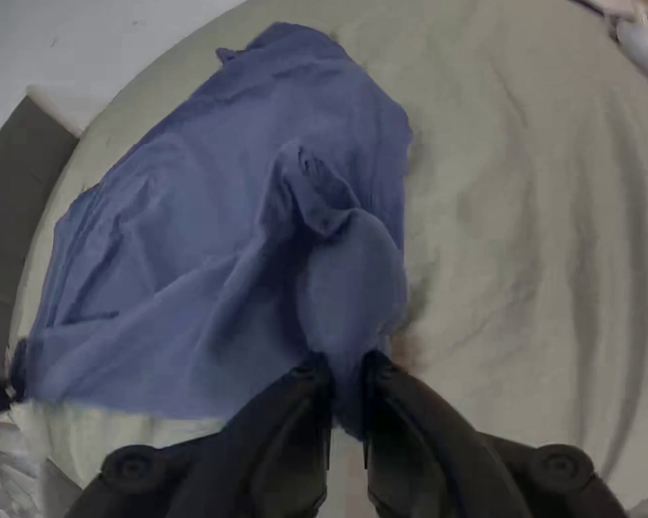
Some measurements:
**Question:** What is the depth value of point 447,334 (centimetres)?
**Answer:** 13.7 cm

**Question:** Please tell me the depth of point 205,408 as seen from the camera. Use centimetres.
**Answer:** 18.0 cm

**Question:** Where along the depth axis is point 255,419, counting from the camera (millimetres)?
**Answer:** 68 mm

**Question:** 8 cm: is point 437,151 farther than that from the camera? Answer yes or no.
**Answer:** Yes

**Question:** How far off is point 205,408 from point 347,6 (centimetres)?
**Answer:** 54.6 cm

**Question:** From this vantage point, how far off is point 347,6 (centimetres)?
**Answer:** 32.9 cm

